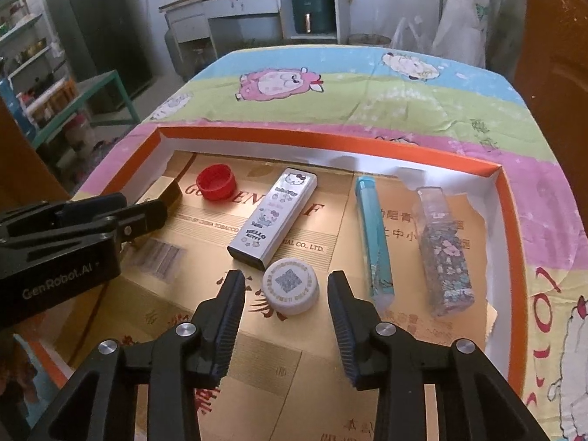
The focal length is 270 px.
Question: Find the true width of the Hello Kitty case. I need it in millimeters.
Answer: about 26 mm

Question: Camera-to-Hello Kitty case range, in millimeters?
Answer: about 155 mm

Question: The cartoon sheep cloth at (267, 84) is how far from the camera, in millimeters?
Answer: about 335 mm

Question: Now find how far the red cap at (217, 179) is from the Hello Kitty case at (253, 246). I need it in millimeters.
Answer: about 83 mm

